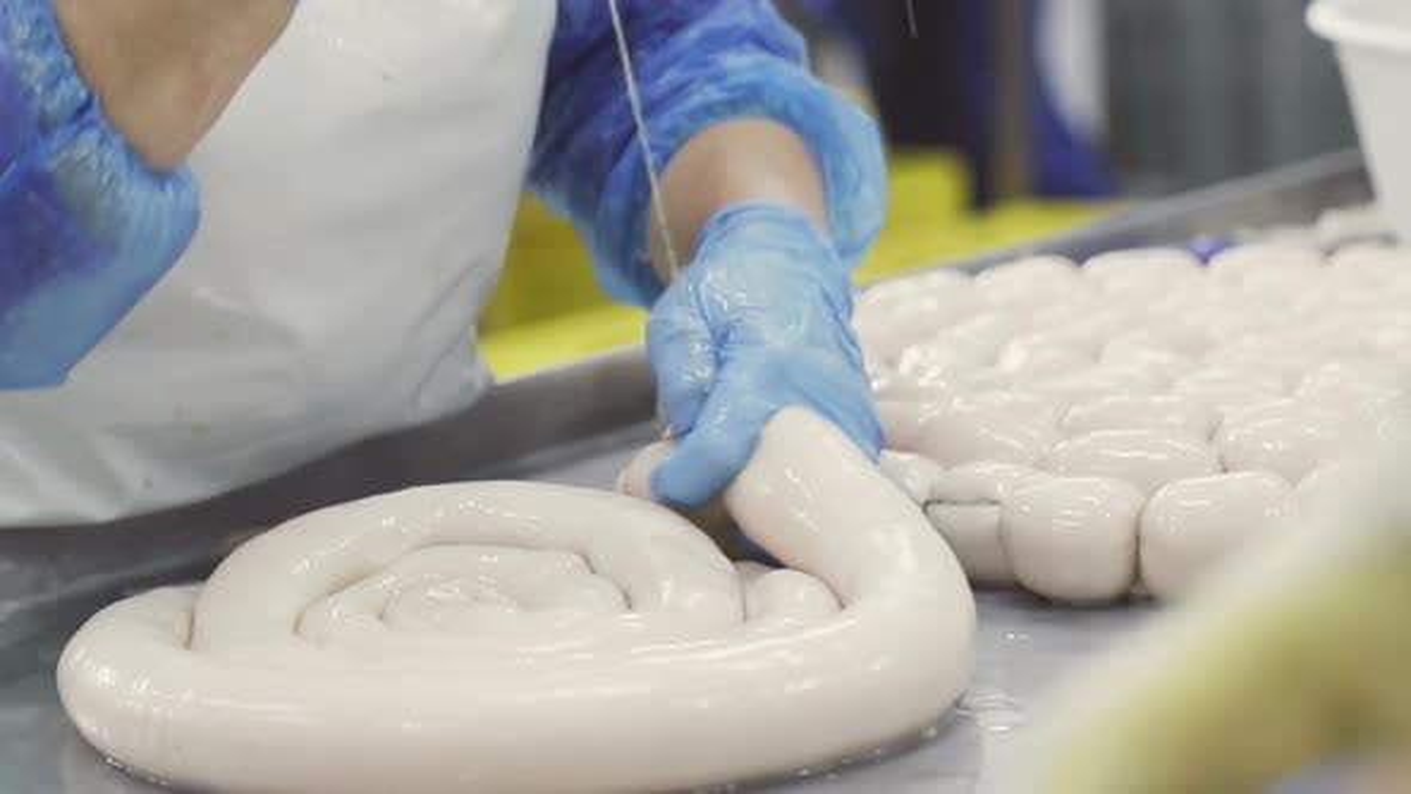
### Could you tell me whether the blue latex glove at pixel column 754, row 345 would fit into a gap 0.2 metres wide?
yes

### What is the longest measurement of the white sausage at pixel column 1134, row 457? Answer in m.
0.08 metres

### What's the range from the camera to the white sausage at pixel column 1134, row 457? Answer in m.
1.44 metres

